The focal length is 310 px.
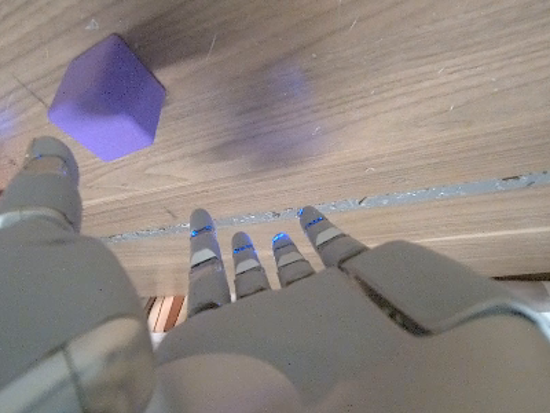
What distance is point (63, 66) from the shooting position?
17.4 centimetres

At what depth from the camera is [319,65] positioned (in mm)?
177

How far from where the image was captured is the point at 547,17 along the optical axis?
0.159 m

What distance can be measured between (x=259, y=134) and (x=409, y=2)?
10.8 centimetres

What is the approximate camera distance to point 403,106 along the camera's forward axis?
202 mm

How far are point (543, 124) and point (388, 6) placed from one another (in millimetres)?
137

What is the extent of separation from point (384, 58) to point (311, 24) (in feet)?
0.146

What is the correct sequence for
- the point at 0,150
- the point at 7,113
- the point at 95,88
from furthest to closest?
the point at 0,150 → the point at 7,113 → the point at 95,88

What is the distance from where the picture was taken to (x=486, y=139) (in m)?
0.227

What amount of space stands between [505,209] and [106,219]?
1.315 ft

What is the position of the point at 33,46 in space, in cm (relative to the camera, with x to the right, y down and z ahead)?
(-13.6, -8.3, 16.2)

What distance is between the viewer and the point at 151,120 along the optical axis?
16.9 centimetres

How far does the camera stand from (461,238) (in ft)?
1.155

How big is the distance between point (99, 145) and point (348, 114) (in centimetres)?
15.3

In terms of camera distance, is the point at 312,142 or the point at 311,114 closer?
the point at 311,114

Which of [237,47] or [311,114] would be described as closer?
[237,47]

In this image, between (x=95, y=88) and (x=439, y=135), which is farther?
(x=439, y=135)

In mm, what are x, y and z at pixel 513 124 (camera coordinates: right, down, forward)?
(150, -47, 215)

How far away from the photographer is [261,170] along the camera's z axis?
0.838ft

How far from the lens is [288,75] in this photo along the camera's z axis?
182mm

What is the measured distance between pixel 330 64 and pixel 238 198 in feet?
0.487

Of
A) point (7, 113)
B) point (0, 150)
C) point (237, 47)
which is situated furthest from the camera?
point (0, 150)

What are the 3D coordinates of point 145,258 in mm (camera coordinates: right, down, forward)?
(-192, 70, 433)
